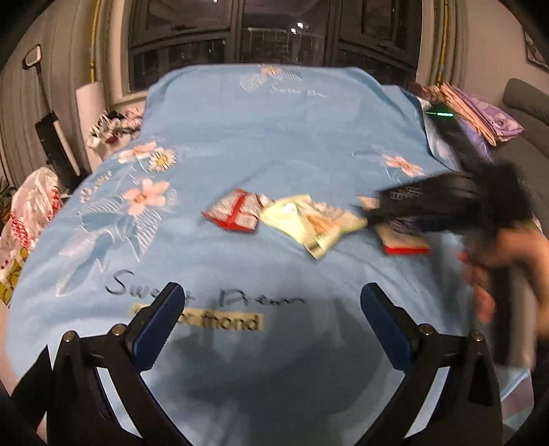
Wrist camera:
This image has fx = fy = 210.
Input: How far is pixel (325, 221) away from pixel (342, 80) in mm?
Output: 585 mm.
Input: Estimate the camera's range to pixel (408, 101). (in mm)
Output: 514 mm.
Input: Distance of pixel (376, 294) relative to pixel (335, 313) in mm?
Output: 65 mm.
Input: Pixel (240, 82) to pixel (408, 101), how far in mm?
Output: 553 mm.
Input: pixel (240, 82) or pixel (325, 221) nearer to camera
Output: Pixel (325, 221).
Input: What's the distance to pixel (342, 80) from the camera position in mm?
Output: 526 mm.
